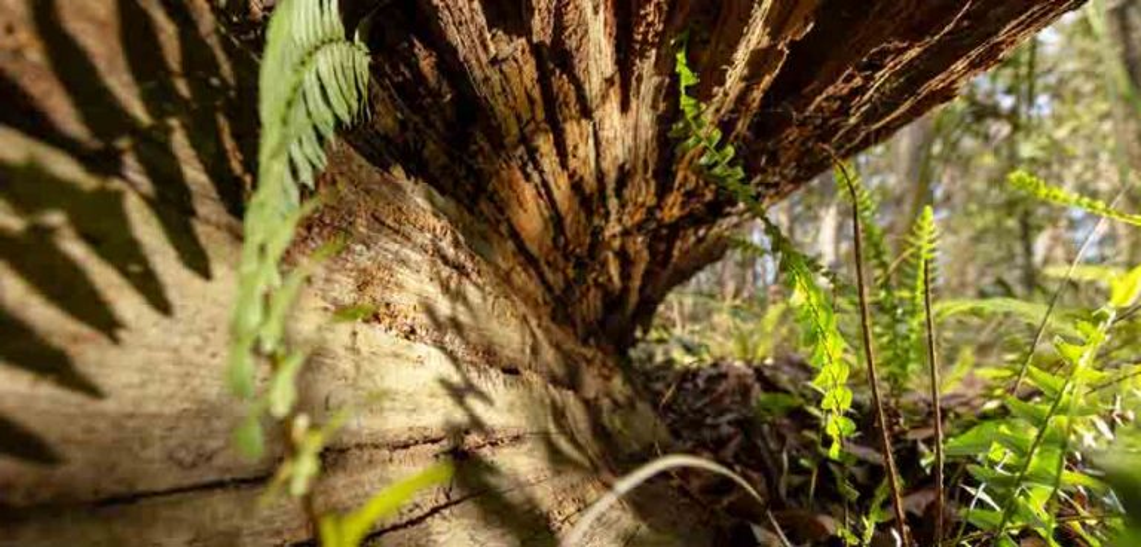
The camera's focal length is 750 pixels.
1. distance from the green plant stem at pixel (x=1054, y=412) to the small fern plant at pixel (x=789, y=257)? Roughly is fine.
Roughly 24 cm.
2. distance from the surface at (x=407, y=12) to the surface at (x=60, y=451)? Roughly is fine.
Roughly 38 cm.
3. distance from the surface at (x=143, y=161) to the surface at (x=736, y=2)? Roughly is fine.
Roughly 46 cm.
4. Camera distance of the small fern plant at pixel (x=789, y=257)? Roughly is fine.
Roughly 67 cm.
